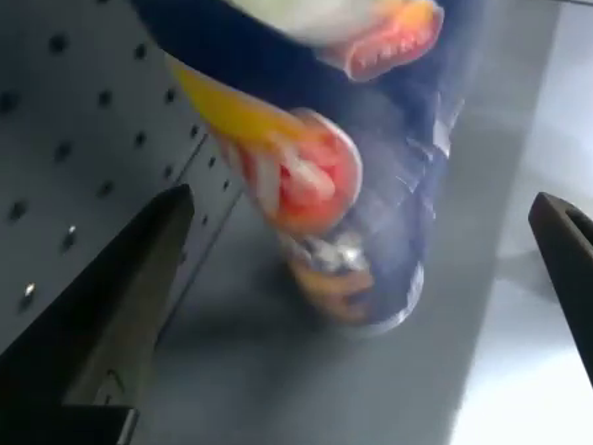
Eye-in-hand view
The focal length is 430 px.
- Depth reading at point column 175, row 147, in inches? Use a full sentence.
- In this image, the depth of point column 175, row 147 is roughly 8.0 inches.
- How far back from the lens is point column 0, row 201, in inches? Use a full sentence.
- Relative to the camera, point column 0, row 201 sits at a depth of 5.5 inches.
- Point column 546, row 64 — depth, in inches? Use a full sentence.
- From the viewpoint of this photo, point column 546, row 64 is 11.1 inches away.
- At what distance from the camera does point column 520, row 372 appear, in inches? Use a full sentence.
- Point column 520, row 372 is at a depth of 7.9 inches.
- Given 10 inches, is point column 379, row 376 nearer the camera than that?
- Yes
